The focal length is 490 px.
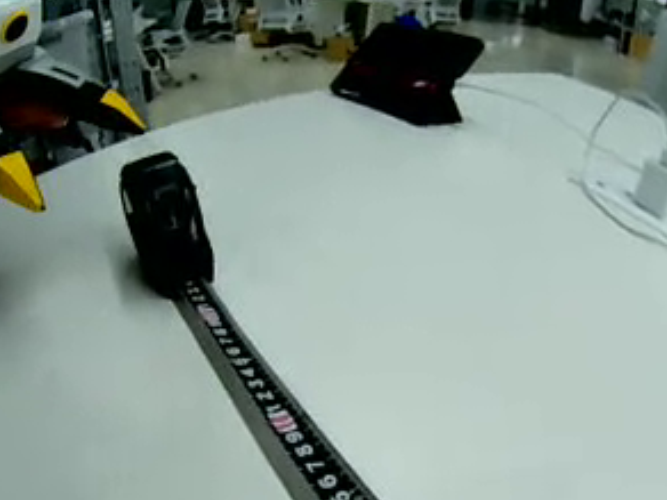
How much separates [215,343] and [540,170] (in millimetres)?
388

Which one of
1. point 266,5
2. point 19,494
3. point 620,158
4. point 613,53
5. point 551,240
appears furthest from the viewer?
point 613,53

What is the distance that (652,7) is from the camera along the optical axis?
417.2 centimetres

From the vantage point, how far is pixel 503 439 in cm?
21.5

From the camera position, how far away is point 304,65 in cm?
365.3

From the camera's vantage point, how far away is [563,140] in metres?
0.570

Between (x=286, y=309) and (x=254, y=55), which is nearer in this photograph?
(x=286, y=309)

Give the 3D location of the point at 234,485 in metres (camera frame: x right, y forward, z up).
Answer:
(-0.047, 0.197, -0.105)

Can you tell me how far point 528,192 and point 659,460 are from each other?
29.0 centimetres

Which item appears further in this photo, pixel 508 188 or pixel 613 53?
pixel 613 53

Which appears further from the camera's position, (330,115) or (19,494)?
(330,115)

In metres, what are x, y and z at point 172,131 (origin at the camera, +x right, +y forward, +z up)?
(-0.208, 0.596, 0.161)

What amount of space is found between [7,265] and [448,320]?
0.373 m

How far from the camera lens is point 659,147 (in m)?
0.611

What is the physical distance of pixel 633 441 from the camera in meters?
0.208

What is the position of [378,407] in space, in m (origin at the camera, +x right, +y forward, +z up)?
(0.022, 0.234, -0.079)

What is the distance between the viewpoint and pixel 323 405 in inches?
9.29

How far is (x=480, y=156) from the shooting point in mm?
502

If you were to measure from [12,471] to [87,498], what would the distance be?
55 mm

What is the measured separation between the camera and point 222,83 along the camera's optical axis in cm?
326.8

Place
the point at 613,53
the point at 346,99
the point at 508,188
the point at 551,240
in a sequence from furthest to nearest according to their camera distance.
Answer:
the point at 613,53 > the point at 346,99 > the point at 508,188 > the point at 551,240

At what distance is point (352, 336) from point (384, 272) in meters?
0.066

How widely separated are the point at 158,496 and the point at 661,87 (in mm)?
1249
